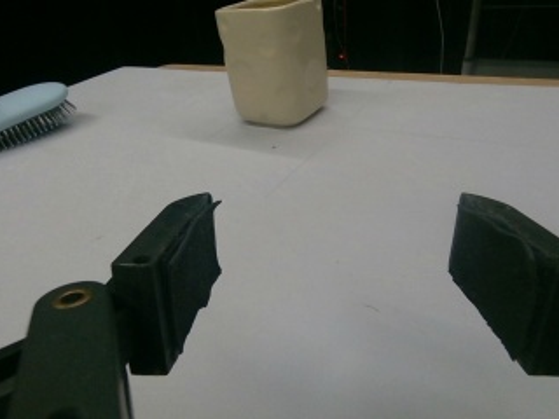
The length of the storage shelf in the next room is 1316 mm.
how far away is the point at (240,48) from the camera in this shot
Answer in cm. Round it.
34 centimetres

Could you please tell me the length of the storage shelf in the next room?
It is 1316 mm.

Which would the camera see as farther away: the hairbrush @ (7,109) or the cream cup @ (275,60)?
the hairbrush

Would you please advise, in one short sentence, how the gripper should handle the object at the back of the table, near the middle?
Grip it gently by its opposite sides and keep it upright, as it may be fragile.

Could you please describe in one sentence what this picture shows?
Two dark gripper fingers reach over a white table that holds a cream-coloured cup-like container and a light blue brush with dark bristles.

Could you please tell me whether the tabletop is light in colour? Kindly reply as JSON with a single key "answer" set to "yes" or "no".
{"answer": "yes"}

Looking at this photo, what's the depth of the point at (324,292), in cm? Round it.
19 centimetres

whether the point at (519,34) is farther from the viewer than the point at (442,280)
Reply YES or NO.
YES

